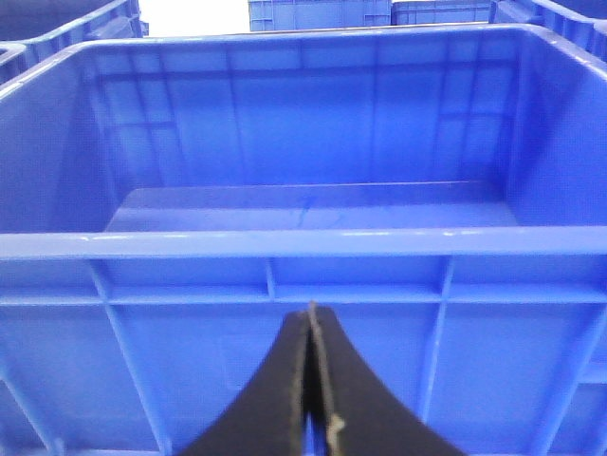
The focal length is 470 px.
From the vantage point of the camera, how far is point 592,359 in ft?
0.689

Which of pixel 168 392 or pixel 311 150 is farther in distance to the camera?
pixel 311 150

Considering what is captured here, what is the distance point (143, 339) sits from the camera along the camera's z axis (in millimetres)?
210

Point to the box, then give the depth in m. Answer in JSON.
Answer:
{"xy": [303, 242], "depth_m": 0.173}

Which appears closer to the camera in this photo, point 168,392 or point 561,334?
point 561,334

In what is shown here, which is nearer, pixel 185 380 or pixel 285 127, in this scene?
pixel 185 380

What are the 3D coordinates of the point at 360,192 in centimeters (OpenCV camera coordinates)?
(6.5, -2.6, 50.0)

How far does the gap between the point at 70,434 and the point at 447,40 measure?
0.416 metres

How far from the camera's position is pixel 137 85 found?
0.460 meters

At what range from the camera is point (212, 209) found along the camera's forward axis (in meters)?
0.484

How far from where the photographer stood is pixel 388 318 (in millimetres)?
198

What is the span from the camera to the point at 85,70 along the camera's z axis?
438 millimetres

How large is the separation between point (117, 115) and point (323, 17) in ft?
3.572

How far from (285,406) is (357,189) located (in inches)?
17.33

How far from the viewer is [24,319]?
0.203 metres

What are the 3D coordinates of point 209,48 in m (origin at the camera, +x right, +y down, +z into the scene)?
(-0.085, -0.156, 0.438)

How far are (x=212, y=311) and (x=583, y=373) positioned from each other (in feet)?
0.550

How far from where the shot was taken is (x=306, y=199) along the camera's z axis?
1.620 feet
